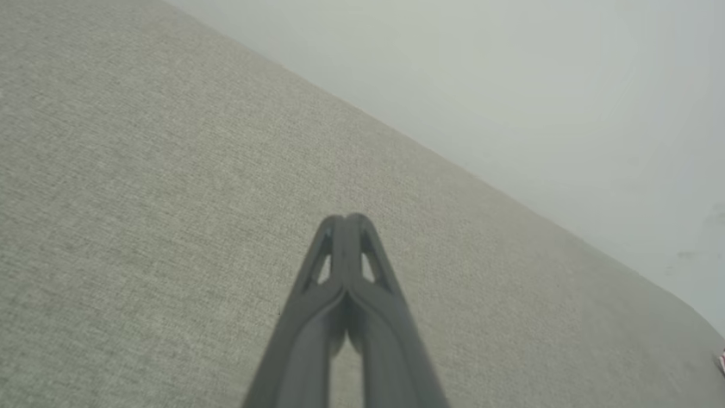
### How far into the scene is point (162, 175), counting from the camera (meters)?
0.243 m

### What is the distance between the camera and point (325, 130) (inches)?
15.1 in

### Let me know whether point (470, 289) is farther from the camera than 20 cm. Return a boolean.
true

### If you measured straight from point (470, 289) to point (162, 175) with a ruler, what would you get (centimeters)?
22.8 cm

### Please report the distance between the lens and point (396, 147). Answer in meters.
0.442 m

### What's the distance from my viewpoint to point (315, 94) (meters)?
0.436 m

